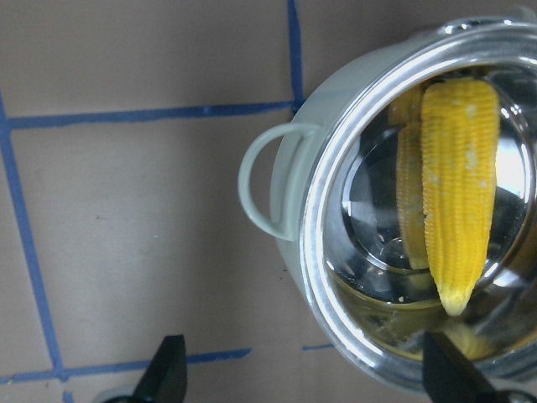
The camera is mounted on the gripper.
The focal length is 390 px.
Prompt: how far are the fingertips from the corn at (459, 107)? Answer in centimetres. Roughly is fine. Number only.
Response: 19

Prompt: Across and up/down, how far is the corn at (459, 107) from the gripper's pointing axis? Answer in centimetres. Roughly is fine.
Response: right by 11; up by 11

